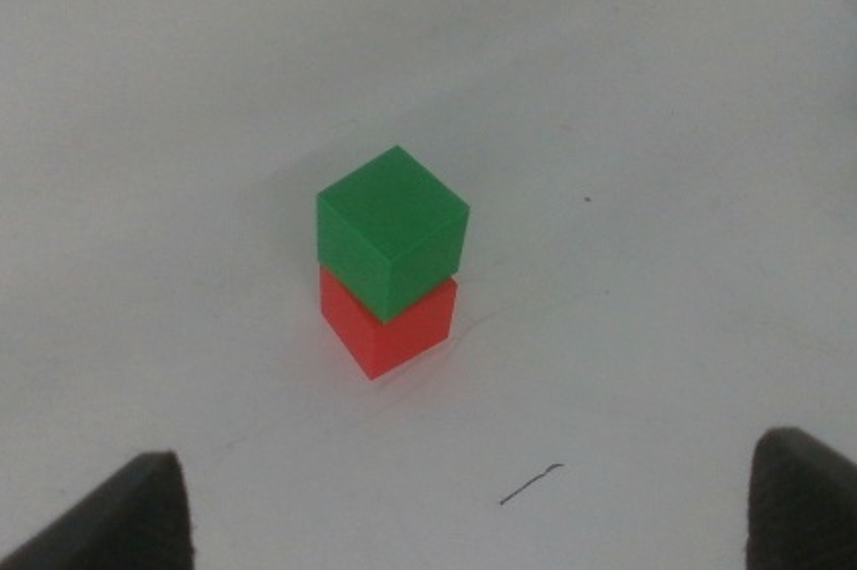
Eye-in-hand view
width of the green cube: 2.7 inches
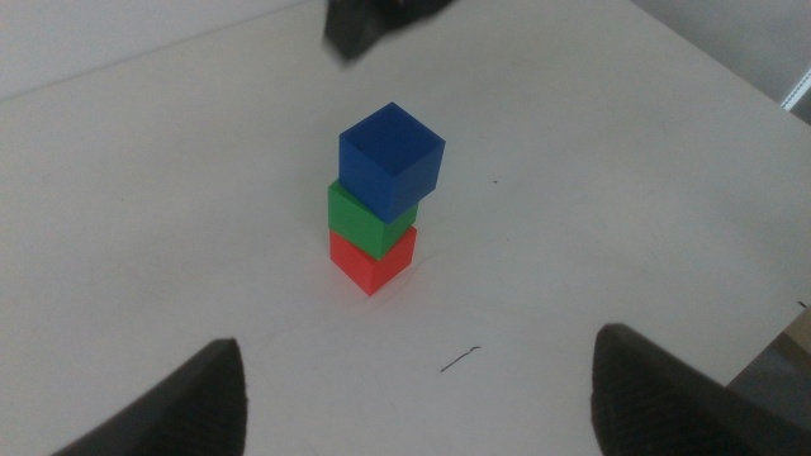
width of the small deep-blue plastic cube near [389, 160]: 2.9 inches
